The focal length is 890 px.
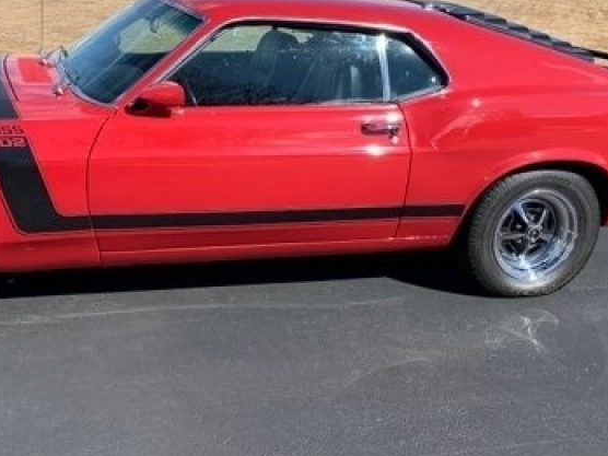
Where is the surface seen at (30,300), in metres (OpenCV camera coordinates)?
(-1.26, 0.33, 4.01)

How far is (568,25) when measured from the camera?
1862 cm

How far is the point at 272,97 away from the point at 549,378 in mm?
1634

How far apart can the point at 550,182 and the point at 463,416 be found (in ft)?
4.68

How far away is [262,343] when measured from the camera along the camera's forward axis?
3815 millimetres

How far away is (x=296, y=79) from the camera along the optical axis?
13.0 feet

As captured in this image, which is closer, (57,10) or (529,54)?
(529,54)

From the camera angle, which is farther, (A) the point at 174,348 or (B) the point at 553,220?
(B) the point at 553,220

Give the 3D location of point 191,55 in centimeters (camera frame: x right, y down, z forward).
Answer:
(-48, -74, 376)

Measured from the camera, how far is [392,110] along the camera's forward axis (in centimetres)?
402

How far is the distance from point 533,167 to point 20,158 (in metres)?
2.37

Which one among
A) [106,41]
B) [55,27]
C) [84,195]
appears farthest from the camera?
[55,27]

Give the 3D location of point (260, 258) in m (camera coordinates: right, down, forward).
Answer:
(-0.21, 0.14, 4.20)

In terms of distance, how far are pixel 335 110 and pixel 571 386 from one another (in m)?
1.49

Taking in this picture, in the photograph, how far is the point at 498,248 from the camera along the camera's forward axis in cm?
442

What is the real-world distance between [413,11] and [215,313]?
1.70m

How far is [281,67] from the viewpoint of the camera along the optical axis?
3975 millimetres

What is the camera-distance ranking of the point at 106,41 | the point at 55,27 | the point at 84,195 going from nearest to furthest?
1. the point at 84,195
2. the point at 106,41
3. the point at 55,27

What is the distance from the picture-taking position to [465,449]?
321cm

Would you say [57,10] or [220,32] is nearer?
[220,32]

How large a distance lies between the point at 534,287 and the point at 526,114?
877mm

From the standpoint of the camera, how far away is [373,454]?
3125 millimetres

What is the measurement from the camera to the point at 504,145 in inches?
165
